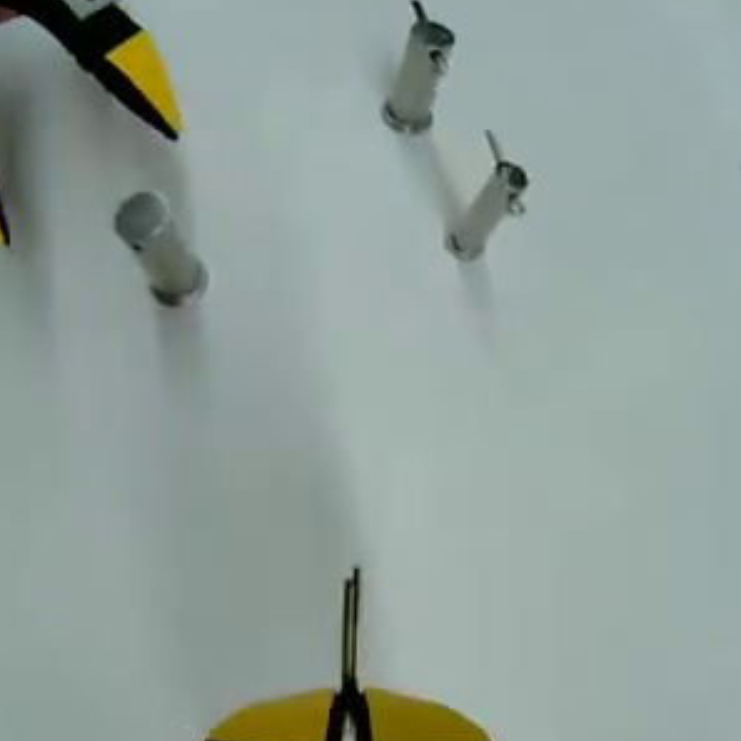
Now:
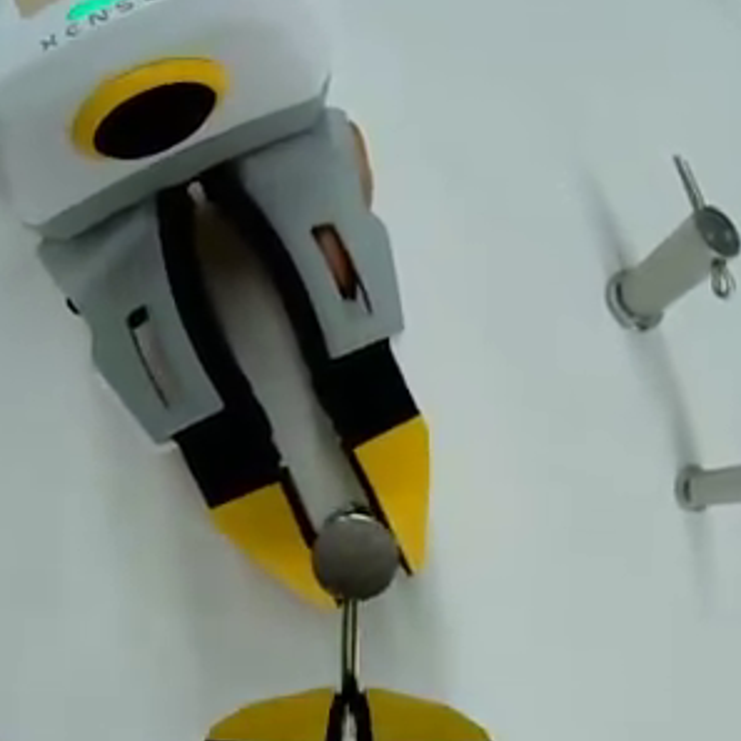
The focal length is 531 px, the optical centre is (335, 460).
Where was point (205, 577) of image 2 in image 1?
[65, 320]
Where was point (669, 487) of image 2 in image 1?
[440, 243]
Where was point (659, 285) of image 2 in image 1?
[414, 87]
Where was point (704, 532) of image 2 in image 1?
[481, 277]
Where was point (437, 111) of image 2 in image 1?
[263, 12]
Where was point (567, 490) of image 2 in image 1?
[343, 239]
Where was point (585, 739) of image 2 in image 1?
[384, 450]
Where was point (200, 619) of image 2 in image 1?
[59, 353]
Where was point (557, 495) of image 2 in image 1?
[334, 242]
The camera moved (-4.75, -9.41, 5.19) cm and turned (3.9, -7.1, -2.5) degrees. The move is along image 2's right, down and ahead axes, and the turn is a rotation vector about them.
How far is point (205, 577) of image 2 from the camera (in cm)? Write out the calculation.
Match in image 1: (65, 320)
Lens distortion: too large to triangulate
Estimated depth ≈ 17.9 cm
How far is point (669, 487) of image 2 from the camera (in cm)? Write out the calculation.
Match in image 1: (440, 243)
Lens distortion: too large to triangulate
Estimated depth ≈ 17.5 cm
